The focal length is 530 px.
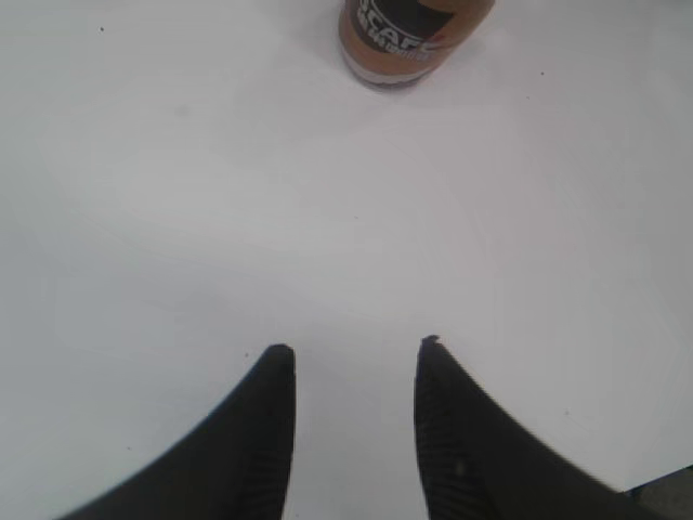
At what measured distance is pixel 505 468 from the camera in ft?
0.24

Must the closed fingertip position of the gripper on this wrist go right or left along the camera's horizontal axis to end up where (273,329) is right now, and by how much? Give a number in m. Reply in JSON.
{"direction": "left", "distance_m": 0.039}

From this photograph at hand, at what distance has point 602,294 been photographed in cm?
29.8

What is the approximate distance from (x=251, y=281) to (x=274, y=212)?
3.6 centimetres

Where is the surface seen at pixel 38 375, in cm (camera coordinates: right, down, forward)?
(-14.1, 6.1, 24.7)

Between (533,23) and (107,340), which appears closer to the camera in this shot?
(107,340)

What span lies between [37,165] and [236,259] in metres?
0.10

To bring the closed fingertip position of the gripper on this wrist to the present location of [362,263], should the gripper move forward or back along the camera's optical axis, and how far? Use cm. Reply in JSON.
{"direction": "forward", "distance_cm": 15.4}

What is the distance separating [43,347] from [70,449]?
4.9 centimetres

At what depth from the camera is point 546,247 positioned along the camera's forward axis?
293 mm

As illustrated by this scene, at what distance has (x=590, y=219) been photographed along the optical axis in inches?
11.71

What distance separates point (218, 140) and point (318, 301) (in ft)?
0.31

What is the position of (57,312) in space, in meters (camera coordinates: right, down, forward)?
(-0.134, 0.032, 0.248)

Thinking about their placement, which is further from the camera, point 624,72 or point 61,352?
point 624,72

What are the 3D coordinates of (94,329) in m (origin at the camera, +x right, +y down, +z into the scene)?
(-0.118, 0.041, 0.251)

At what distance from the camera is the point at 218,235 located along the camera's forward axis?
0.859 feet

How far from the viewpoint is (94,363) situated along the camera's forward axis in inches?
9.88

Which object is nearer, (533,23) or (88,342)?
(88,342)

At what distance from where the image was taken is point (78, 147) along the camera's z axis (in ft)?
0.82

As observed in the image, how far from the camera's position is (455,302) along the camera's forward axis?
11.14 inches

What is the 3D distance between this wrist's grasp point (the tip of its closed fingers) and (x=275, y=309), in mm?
151

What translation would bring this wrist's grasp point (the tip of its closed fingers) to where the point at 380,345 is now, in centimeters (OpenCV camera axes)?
(1.5, 2.1, 15.5)

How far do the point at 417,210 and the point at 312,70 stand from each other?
0.294ft

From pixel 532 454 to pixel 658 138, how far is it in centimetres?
28.9

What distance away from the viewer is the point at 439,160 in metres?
0.28
